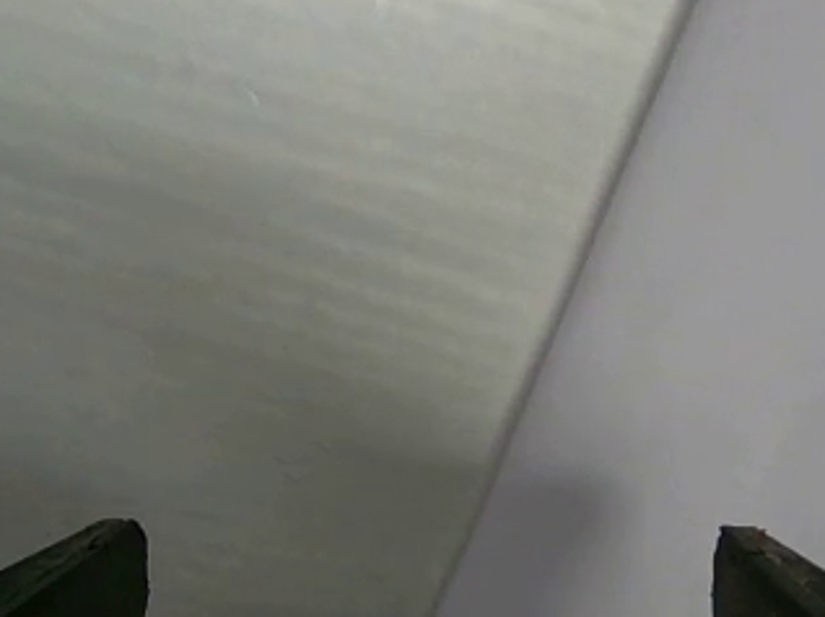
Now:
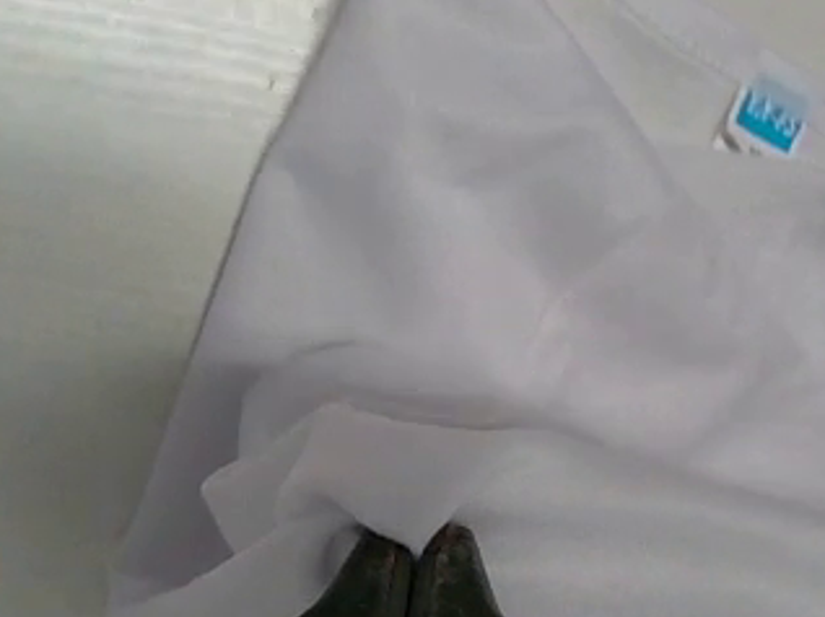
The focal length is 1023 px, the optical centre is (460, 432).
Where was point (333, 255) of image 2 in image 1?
out of view
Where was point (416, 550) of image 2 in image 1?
on the gripper
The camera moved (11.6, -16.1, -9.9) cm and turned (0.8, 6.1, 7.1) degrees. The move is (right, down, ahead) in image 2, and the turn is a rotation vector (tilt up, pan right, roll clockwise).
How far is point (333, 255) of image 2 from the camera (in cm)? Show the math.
Match in image 1: out of view, so can't triangulate
Depth by eye ~ 24.8 cm
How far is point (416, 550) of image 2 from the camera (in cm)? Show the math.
Match in image 1: it moves with the camera, so can't triangulate
Depth by eye ~ 12.9 cm
